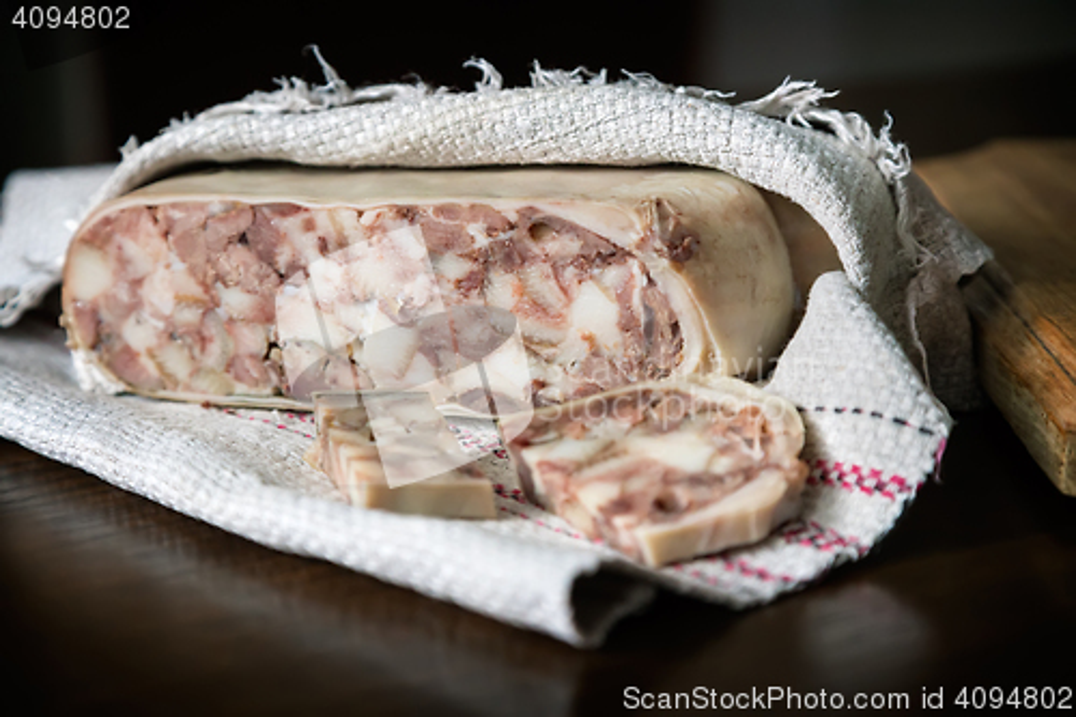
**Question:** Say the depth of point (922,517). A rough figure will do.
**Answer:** I'd say 40 cm.

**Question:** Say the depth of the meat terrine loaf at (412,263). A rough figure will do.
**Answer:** I'd say 45 cm.

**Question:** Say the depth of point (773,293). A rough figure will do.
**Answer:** I'd say 44 cm.

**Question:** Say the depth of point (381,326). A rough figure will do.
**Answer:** I'd say 46 cm.

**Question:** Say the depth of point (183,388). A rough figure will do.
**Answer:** I'd say 48 cm.

